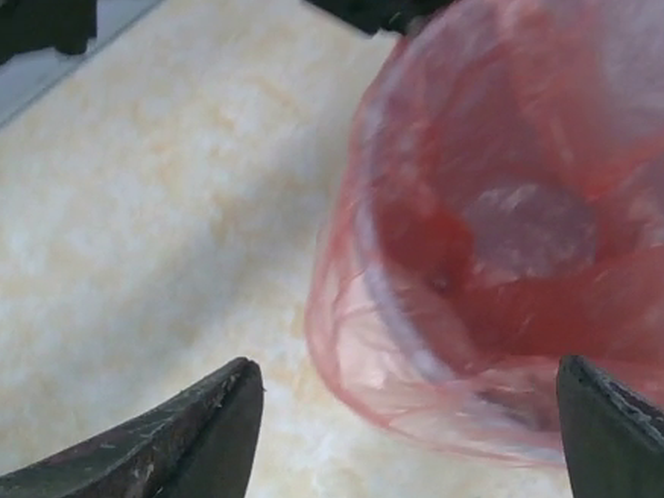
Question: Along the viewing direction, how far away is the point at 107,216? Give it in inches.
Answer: The depth is 23.3 in.

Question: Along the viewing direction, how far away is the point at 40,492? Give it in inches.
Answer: The depth is 3.0 in.

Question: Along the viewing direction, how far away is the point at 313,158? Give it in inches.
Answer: The depth is 23.4 in.

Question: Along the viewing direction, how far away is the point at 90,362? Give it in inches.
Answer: The depth is 21.6 in.

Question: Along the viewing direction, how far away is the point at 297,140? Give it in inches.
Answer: The depth is 23.7 in.

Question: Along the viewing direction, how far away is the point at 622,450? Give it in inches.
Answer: The depth is 3.8 in.

